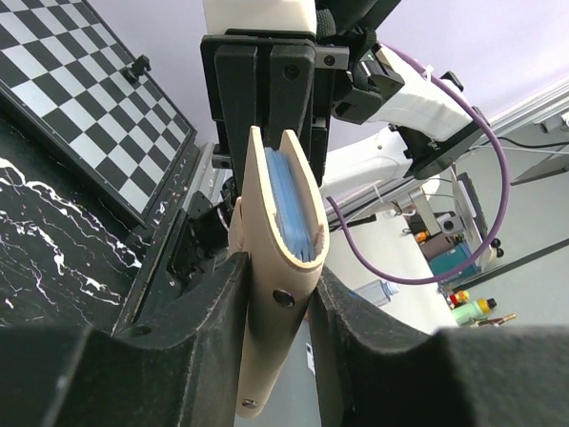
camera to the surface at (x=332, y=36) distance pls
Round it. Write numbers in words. Twenty-five centimetres
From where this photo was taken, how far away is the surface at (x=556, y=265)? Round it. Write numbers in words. Two hundred fifty-five centimetres
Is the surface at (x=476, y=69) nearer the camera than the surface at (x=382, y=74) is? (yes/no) No
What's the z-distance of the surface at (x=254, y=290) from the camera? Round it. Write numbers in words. Twelve centimetres
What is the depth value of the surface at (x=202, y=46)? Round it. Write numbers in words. Twenty centimetres
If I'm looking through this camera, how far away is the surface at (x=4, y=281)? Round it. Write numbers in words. Twenty-nine centimetres
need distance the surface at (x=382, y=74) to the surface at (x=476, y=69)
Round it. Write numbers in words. Fifty centimetres
